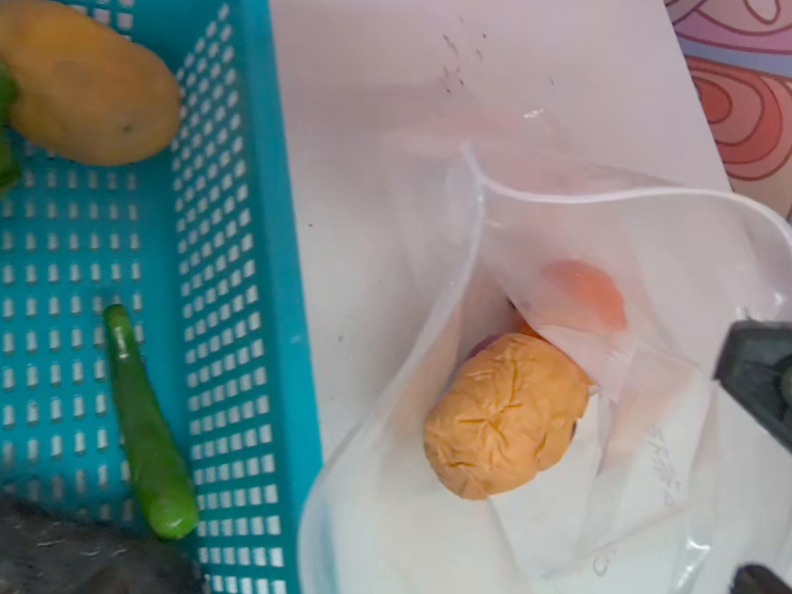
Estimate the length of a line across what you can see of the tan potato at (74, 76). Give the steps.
True size ≈ 6.0 cm
Opposite edges: (37, 143), (103, 25)
Size in the image = √((103 − 37)² + (143 − 25)²) = 135 px
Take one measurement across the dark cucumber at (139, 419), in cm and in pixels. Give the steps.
True size ≈ 9.8 cm
Opposite edges: (104, 322), (181, 537)
Size in the image = √((181 − 104)² + (537 − 322)²) = 228 px
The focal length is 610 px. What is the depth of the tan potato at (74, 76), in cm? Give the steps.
Depth = focal length × true size / size in the image = 610 × 6.0 / 135 = 27.1 cm
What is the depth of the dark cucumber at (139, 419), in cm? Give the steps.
Depth = focal length × true size / size in the image = 610 × 9.8 / 228 = 26.2 cm
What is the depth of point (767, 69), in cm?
63.5
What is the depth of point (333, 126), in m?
0.40
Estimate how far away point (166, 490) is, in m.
0.27
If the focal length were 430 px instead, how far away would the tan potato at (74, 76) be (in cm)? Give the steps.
Depth = focal length × true size / size in the image = 430 × 6.0 / 135 = 19.1 cm
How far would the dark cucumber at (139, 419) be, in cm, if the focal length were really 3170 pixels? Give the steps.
Depth = focal length × true size / size in the image = 3170 × 9.8 / 228 = 136.3 cm
